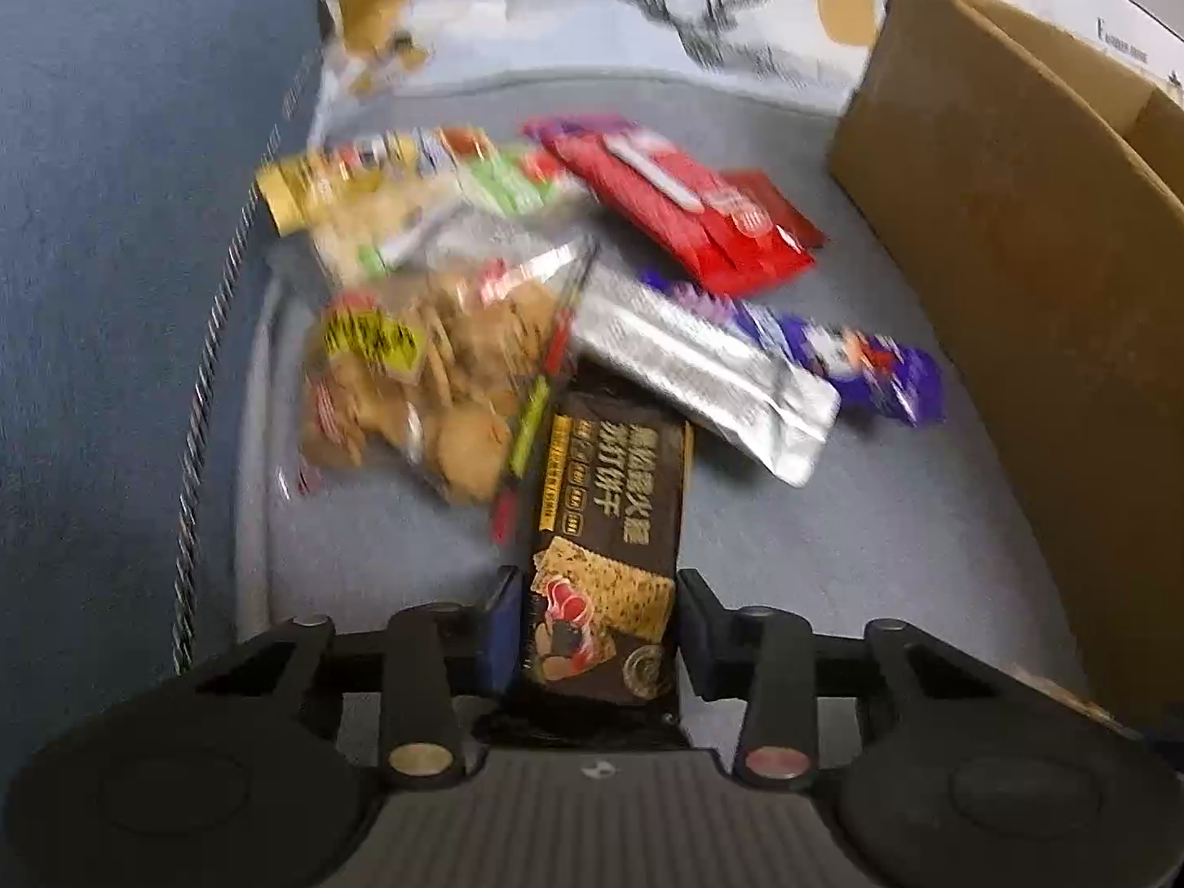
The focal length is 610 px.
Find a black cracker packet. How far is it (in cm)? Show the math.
Position in the image: (599, 641)
Edges: (536, 537), (678, 548)
Size in pixels = √((678 − 536)² + (548 − 537)²) = 142 px
Real size ≈ 3.4 cm
Distance from the camera = focal length × real size / size in pixels = 610 × 3.4 / 142 = 14.6 cm
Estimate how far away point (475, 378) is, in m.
0.16
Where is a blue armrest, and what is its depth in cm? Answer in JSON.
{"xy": [160, 155], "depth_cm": 12.2}
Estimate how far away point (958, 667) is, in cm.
7.6
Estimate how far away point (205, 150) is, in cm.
15.2
